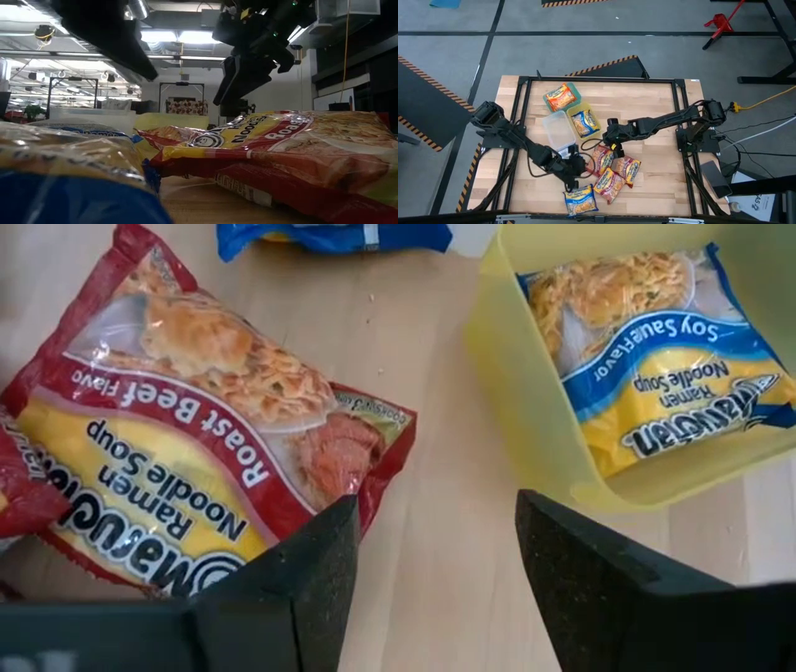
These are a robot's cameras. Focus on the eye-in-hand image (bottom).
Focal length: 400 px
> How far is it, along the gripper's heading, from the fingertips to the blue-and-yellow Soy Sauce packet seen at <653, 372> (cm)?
Looks like 9.2 centimeters.
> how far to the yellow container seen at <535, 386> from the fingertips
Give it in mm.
Estimated at 81 millimeters.
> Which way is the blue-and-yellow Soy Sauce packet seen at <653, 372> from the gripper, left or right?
Right for the blue-and-yellow Soy Sauce packet seen at <653, 372>.
